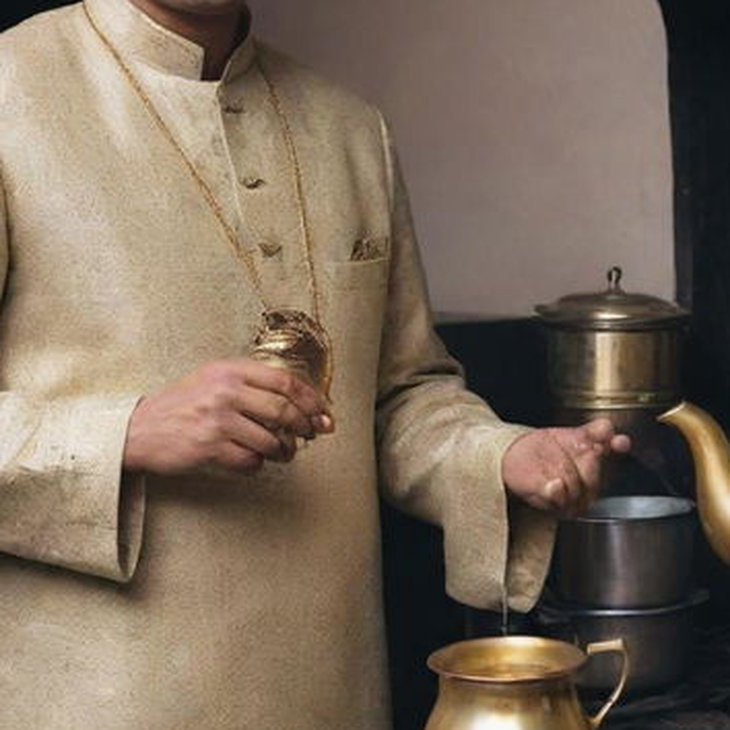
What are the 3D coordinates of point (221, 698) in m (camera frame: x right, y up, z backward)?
(-0.13, -0.29, -1.66)

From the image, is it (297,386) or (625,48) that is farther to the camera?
(625,48)

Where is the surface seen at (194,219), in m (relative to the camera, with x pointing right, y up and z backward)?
(-0.15, 0.13, -1.69)

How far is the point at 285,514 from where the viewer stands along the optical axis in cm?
170

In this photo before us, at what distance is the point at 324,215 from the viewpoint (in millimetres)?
1780

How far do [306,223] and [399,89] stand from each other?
140cm

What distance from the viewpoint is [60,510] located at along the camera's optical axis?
5.16ft

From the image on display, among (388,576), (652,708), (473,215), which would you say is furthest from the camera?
(473,215)

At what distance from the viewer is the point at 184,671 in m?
1.65

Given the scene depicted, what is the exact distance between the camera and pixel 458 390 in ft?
6.18

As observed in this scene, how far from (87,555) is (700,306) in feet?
3.07

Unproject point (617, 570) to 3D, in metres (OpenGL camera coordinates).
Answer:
(0.26, -0.21, -1.92)

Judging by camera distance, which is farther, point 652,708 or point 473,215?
point 473,215

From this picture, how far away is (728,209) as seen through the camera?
7.35 ft

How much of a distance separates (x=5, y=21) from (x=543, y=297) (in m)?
1.88

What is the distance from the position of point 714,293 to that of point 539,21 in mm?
719

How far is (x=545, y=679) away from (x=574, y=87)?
1.37m

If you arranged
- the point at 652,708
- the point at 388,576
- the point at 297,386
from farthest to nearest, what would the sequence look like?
the point at 388,576
the point at 652,708
the point at 297,386

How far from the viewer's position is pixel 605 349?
6.72ft

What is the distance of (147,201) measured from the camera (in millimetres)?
1674

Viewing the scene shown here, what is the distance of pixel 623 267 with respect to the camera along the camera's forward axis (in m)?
2.64

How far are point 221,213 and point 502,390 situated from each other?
0.75 meters

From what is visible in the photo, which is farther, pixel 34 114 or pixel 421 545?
pixel 421 545
